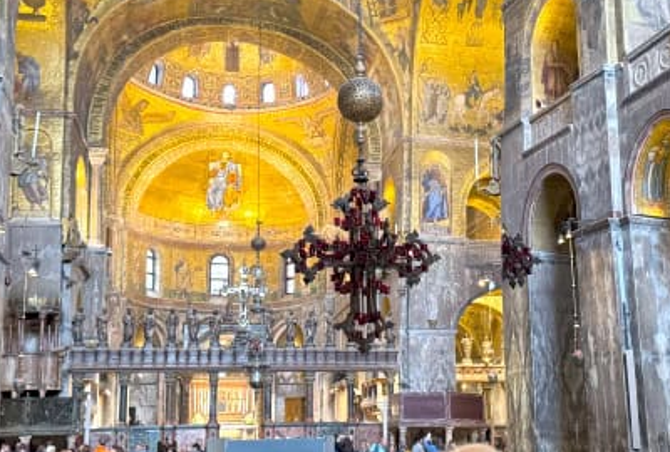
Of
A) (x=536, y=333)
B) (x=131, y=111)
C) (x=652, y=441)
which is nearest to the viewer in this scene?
(x=652, y=441)

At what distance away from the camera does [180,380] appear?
2858cm

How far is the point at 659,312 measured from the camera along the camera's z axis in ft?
47.5

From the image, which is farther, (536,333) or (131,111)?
(131,111)

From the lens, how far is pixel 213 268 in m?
39.2

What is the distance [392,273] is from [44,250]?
8.99m

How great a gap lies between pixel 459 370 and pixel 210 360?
9375 millimetres

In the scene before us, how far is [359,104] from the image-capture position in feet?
38.5

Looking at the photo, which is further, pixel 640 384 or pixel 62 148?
pixel 62 148

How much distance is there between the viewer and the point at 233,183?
38874 mm

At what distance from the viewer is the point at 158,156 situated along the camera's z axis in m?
35.9

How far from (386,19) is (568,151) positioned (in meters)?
11.3

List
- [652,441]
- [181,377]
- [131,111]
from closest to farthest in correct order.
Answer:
[652,441]
[181,377]
[131,111]

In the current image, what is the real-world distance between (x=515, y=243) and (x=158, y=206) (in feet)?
89.5

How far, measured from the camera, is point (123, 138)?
113ft

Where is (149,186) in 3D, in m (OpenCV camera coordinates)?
(-7.30, -1.56, 37.97)

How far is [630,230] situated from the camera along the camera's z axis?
14.8 m

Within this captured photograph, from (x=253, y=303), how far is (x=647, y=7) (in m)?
17.9

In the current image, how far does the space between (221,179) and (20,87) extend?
14292 mm

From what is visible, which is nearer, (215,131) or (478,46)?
(478,46)

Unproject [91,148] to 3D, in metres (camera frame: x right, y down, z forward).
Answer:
(-6.95, -2.23, 27.41)

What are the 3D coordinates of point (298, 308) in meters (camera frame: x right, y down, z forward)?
(-1.36, 3.11, 36.45)

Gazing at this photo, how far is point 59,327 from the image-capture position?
77.6 ft
